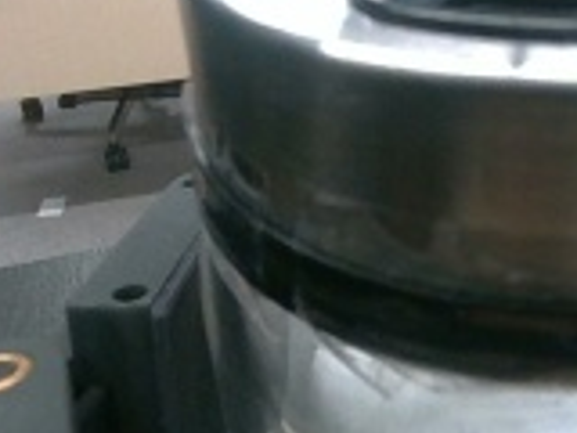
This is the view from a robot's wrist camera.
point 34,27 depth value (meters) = 1.4
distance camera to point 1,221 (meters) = 1.8
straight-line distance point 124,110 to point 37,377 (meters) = 2.0
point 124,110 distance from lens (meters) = 2.0
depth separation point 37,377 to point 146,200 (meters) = 1.8
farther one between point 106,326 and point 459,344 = point 106,326
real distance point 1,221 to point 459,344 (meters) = 1.9
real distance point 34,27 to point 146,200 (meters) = 0.5
